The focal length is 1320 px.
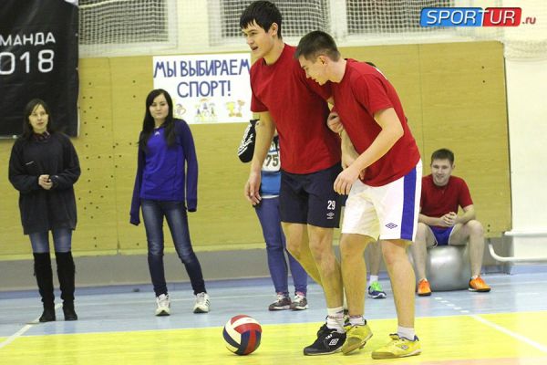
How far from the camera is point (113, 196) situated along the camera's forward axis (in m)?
15.7

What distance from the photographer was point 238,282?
15618 millimetres

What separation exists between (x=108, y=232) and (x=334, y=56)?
8895 mm

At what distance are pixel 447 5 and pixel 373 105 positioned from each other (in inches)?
367

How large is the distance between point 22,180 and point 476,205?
21.3ft

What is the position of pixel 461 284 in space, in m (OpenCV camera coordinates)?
(1.86, 1.00, 13.00)

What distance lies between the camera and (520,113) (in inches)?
624

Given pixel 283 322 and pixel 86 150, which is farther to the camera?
pixel 86 150

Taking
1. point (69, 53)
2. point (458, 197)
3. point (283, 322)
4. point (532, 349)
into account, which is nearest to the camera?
point (532, 349)

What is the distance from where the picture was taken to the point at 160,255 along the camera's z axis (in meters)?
11.6

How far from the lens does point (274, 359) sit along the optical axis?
741cm

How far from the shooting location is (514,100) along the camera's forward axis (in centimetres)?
1585

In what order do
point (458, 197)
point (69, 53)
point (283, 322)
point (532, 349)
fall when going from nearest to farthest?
point (532, 349) < point (283, 322) < point (458, 197) < point (69, 53)

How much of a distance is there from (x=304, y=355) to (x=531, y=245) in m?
8.71

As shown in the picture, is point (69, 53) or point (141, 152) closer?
point (141, 152)

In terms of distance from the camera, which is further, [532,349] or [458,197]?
[458,197]

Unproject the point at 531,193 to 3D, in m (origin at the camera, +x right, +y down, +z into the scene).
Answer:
(3.11, 0.14, 15.91)

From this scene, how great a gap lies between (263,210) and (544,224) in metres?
5.41

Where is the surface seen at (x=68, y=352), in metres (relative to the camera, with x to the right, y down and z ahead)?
(-1.31, 1.09, 8.44)

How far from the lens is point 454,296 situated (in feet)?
40.4

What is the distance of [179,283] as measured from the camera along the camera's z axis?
15.6m

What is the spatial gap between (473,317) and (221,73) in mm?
6896

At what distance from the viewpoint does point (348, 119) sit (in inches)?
289
